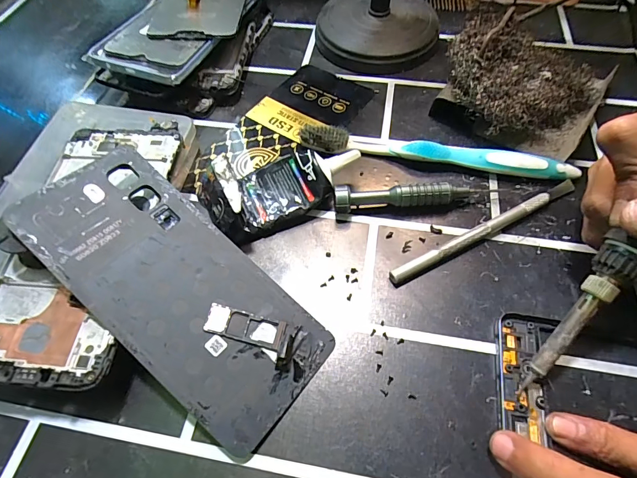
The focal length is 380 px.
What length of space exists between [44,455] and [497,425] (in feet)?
0.70

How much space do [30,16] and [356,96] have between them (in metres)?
0.43

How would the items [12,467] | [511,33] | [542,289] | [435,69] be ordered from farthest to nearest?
[435,69], [511,33], [542,289], [12,467]

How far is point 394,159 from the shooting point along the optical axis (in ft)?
0.88

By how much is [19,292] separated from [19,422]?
0.208 feet

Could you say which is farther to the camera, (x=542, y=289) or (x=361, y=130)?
(x=361, y=130)

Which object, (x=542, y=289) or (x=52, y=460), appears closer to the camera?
(x=52, y=460)

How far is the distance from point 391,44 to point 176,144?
0.19 m

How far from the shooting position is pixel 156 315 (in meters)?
0.19

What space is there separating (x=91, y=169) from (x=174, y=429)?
0.14 m

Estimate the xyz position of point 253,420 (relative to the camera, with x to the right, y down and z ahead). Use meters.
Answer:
(-0.031, 0.085, 0.177)

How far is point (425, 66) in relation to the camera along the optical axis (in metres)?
0.32

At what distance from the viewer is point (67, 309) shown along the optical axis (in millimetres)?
186

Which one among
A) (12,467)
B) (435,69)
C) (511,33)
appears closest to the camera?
(12,467)

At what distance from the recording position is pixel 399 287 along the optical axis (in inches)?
8.54

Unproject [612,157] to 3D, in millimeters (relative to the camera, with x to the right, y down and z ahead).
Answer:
(133, -37, 171)

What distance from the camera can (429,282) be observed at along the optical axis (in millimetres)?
218

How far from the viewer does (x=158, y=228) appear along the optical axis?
0.676ft

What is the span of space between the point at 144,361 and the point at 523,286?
204 mm

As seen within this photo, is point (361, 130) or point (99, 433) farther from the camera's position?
point (361, 130)

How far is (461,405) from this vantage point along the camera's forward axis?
0.602 ft

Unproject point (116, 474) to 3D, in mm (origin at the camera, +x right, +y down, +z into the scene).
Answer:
(-92, 108, 172)

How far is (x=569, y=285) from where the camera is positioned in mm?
214
